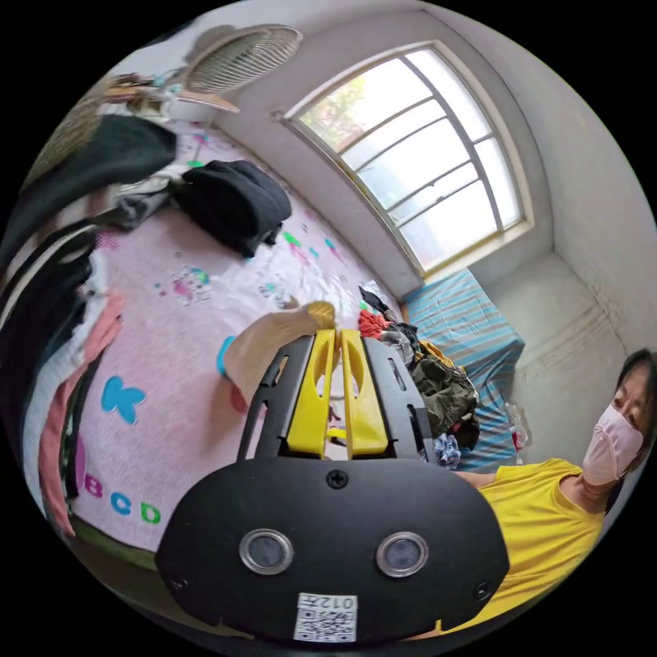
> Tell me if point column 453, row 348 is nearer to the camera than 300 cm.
yes
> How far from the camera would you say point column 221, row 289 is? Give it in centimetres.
61.4 cm
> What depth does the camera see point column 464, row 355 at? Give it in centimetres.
179.1 cm
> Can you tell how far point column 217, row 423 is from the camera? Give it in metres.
0.421 m
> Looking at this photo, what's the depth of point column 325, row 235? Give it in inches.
70.9 in
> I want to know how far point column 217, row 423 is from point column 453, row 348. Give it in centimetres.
224.4 cm
